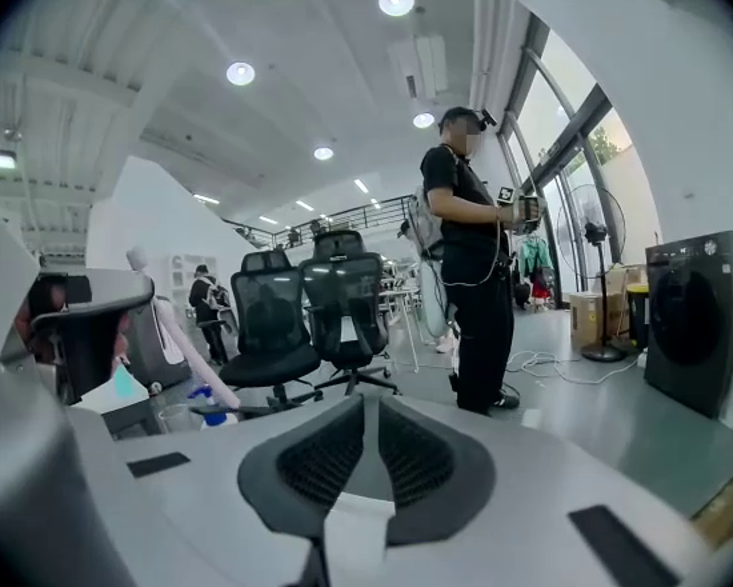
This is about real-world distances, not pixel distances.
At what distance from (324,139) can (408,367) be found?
6.352 metres

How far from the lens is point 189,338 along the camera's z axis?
2.576 m

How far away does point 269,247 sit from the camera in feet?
23.499

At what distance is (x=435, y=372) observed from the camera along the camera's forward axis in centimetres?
166.0

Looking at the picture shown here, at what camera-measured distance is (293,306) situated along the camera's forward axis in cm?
134.9

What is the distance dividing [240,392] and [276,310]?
103.2 centimetres

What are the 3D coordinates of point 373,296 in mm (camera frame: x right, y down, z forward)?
(46, 21, 1262)

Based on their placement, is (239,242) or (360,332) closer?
(360,332)

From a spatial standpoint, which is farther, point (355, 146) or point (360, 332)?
point (355, 146)

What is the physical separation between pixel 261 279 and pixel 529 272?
167.80 inches

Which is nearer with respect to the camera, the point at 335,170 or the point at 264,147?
the point at 264,147

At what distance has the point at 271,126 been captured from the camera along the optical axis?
418.0cm

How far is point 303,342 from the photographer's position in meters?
1.345

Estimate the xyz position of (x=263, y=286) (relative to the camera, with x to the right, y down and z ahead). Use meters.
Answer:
(-0.716, -0.051, 1.307)

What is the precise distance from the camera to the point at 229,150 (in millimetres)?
4550

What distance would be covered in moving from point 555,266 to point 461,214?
381.3 centimetres

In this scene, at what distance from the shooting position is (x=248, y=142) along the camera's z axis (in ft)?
14.770

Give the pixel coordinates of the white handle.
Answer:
[356, 532]
